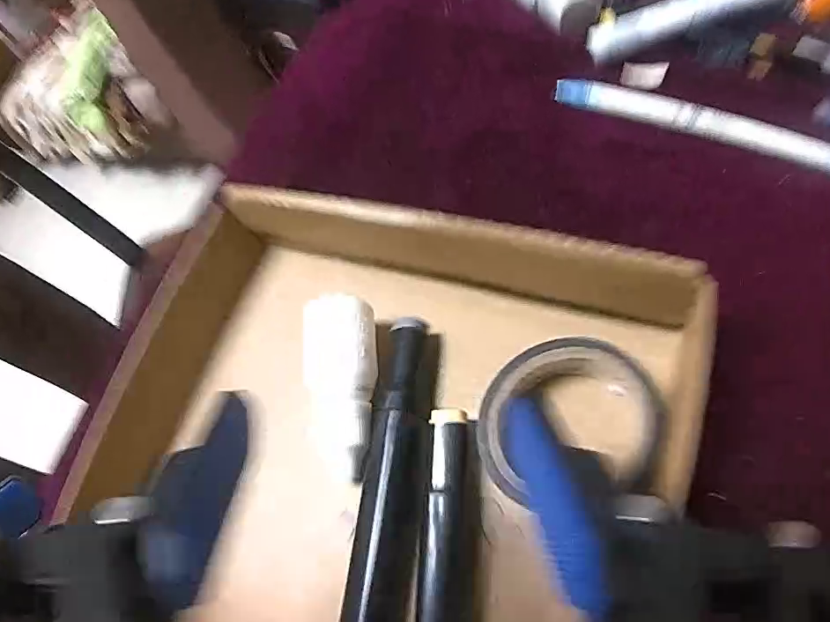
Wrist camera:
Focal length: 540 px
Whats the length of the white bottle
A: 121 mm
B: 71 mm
B
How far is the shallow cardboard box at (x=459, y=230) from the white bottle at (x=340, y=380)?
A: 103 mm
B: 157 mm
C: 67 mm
C
